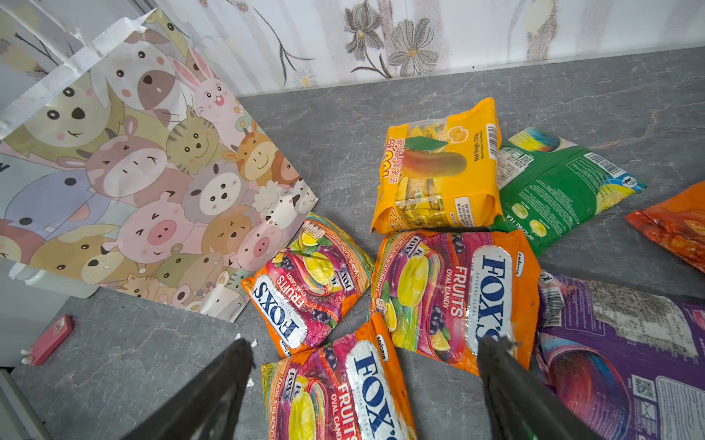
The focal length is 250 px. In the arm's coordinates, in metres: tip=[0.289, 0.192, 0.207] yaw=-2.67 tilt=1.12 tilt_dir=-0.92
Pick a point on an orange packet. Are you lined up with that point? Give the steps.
Orange packet: pixel (334, 390)
Where the gripper would land, going straight down: (428, 381)
Error right in the image ≈ -0.085 m
Error up in the image ≈ -0.006 m
Image right, in the arm's axes = (cos(yaw), sin(yaw)) = (cos(-2.67), sin(-2.67)) = (-0.891, -0.454)
Image up, in the arm's axes = (-sin(yaw), cos(yaw)) = (0.454, -0.891)
Move = error right × image right + error up × image up = -0.085 × (-0.891, -0.454) + (-0.006) × (0.454, -0.891) = (0.073, 0.044) m
New position = tip + move = (0.289, 0.192) + (0.073, 0.044) = (0.362, 0.236) m
Distance to move = √(0.073² + 0.044²) = 0.085 m
Lined up (within 0.02 m)? 0.085 ≥ 0.02, so no
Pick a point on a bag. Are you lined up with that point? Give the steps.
Bag: pixel (437, 188)
Where the gripper would land, going straight down: (428, 381)
Error right in the image ≈ 0.045 m
Error up in the image ≈ 0.156 m
Image right, in the arm's axes = (cos(yaw), sin(yaw)) = (cos(-2.67), sin(-2.67)) = (-0.891, -0.454)
Image up, in the arm's axes = (-sin(yaw), cos(yaw)) = (0.454, -0.891)
Move = error right × image right + error up × image up = 0.045 × (-0.891, -0.454) + 0.156 × (0.454, -0.891) = (0.031, -0.159) m
New position = tip + move = (0.289, 0.192) + (0.031, -0.159) = (0.320, 0.033) m
Distance to move = √(0.031² + (-0.159)²) = 0.162 m
Lined up (within 0.02 m)? 0.162 ≥ 0.02, so no
